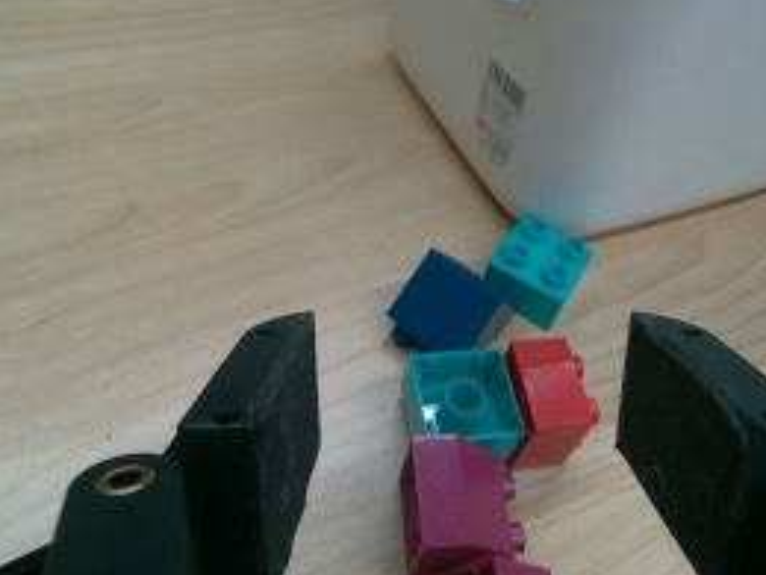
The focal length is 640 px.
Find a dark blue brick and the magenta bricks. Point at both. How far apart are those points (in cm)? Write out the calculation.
Dark blue brick: pixel (443, 299), depth ≈ 21.8 cm
Magenta bricks: pixel (469, 561), depth ≈ 17.0 cm
Gap in the image plane ≈ 7.2 cm
Depth gap = 21.8 − 17.0 = 4.8 cm
Straight-line distance = √(gap in the image plane² + depth gap²) = √(7.2² + 4.8²) = 8.7 cm
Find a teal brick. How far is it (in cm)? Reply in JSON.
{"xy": [464, 399], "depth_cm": 20.6}
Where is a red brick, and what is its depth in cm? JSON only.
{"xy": [552, 399], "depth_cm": 19.3}
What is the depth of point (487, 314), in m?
0.214
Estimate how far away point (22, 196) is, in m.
0.249
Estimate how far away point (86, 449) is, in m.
0.196
